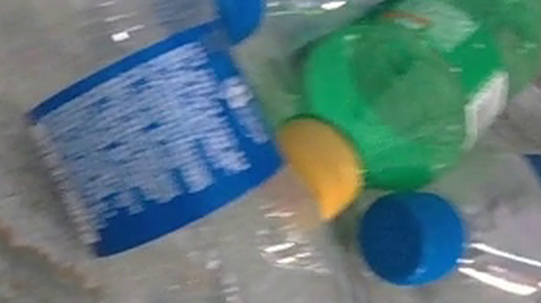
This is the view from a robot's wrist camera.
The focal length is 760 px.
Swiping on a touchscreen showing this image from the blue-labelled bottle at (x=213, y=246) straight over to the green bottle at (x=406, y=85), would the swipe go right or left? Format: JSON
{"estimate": "right"}

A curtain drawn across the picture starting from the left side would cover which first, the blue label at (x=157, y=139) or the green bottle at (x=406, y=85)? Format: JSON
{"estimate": "the blue label"}

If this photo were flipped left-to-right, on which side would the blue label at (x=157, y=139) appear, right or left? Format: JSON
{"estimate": "right"}

